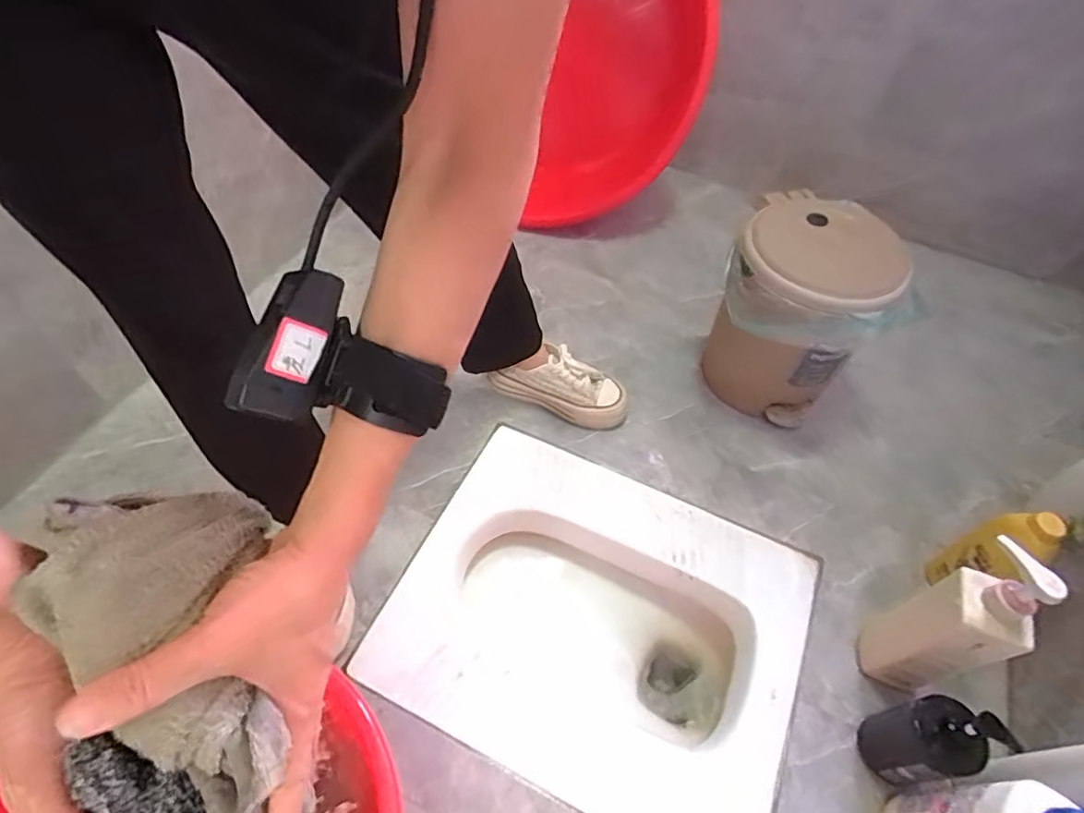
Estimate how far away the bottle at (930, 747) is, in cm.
62.4
